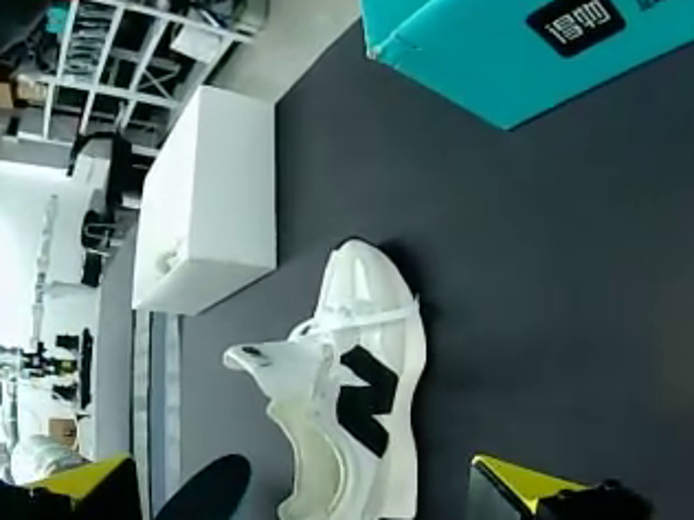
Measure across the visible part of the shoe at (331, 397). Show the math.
Physical size ≈ 15.2 cm
Endpoints: (272, 418), (425, 364)
Size in pixels = √((425 − 272)² + (418 − 364)²) = 162 px
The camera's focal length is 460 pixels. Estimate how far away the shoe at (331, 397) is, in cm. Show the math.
Depth = focal length × physical size ÷ size in pixels = 460 × 15.2 ÷ 162 = 43.2 cm
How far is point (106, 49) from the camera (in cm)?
311.3
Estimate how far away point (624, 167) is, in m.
0.265
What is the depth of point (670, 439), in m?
0.218
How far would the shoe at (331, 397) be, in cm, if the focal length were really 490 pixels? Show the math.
Depth = focal length × physical size ÷ size in pixels = 490 × 15.2 ÷ 162 = 46.0 cm
